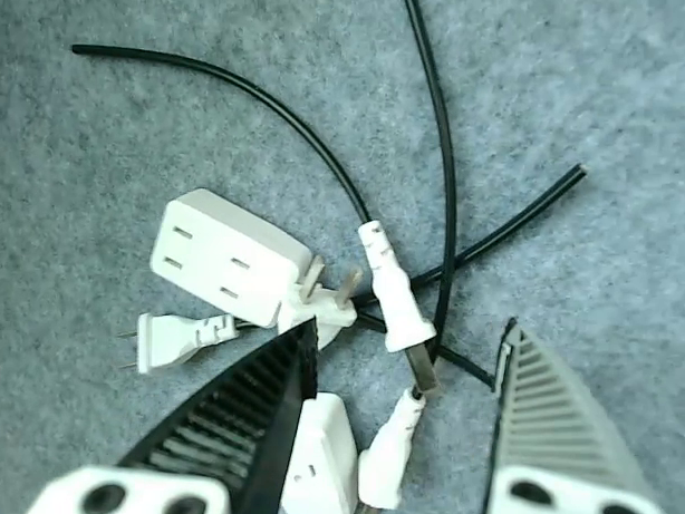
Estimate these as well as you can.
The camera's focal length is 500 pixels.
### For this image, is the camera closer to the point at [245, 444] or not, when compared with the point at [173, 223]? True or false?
True

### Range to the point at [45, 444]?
24.7 cm

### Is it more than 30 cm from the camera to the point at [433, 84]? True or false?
False

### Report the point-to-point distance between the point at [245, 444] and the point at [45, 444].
21.4 cm

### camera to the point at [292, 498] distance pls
18.2 cm

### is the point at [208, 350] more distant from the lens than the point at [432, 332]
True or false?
True

